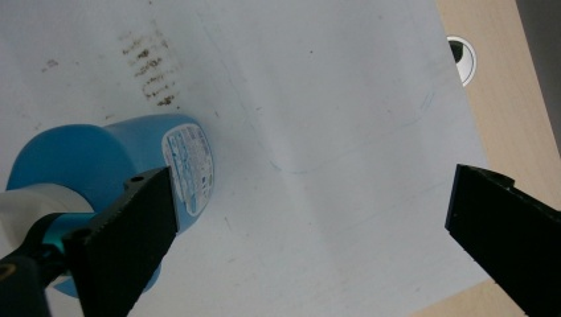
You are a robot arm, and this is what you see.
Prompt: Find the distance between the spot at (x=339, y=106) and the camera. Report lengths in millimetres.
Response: 276

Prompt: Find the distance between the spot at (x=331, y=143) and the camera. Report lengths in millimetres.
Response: 281

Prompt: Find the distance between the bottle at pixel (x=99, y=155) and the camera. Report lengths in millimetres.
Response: 115

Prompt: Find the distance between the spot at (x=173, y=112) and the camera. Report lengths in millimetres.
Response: 267

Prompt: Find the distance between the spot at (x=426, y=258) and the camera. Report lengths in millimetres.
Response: 306

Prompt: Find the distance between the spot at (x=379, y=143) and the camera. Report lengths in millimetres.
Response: 284

